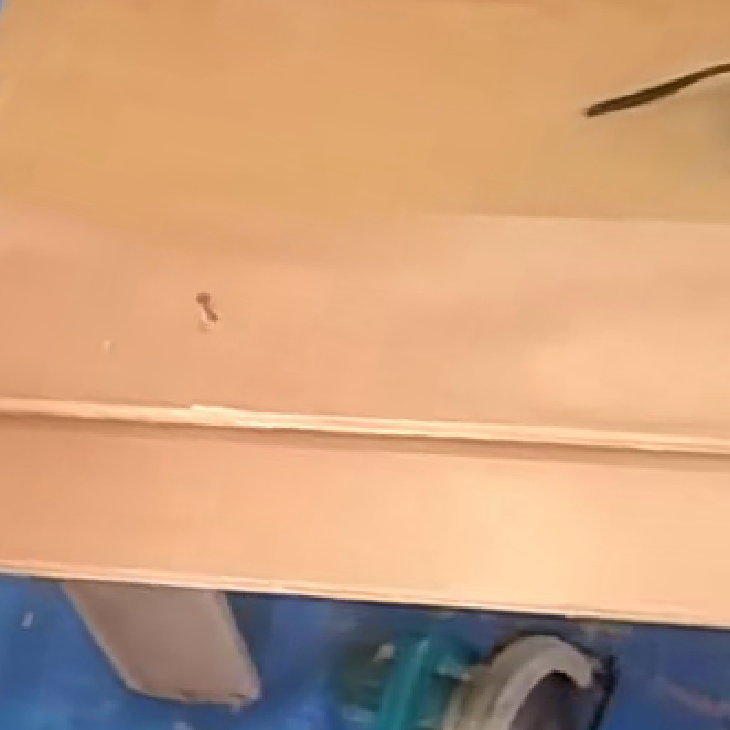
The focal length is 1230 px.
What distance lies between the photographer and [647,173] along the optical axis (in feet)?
2.566

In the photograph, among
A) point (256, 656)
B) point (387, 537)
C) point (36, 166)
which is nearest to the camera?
point (387, 537)

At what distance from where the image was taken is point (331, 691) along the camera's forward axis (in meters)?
1.187

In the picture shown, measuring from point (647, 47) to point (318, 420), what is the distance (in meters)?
0.361

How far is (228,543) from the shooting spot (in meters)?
0.649

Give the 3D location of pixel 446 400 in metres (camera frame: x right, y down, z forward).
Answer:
(0.044, 0.019, 0.658)

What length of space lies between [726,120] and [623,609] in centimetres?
34.8

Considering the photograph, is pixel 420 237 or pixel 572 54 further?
pixel 572 54

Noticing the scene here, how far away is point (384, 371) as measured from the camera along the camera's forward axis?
667 mm

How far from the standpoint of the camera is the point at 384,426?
0.660m

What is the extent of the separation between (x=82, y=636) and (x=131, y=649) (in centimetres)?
5.2

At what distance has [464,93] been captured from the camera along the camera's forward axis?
844 millimetres

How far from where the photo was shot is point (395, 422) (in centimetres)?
65.8

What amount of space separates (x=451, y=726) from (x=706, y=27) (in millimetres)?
616

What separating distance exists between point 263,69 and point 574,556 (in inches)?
17.28

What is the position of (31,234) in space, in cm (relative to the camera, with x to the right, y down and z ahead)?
(-20.3, -8.0, 74.9)

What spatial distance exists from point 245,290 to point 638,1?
0.374m

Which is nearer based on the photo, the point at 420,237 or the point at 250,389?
the point at 250,389

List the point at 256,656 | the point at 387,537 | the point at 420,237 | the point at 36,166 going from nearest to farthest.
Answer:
1. the point at 387,537
2. the point at 420,237
3. the point at 36,166
4. the point at 256,656

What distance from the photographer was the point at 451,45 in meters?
0.860

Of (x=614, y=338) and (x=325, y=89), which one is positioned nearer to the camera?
(x=614, y=338)

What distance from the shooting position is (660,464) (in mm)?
640

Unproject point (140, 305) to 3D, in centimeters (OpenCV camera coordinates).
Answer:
(-12.6, -3.4, 69.1)
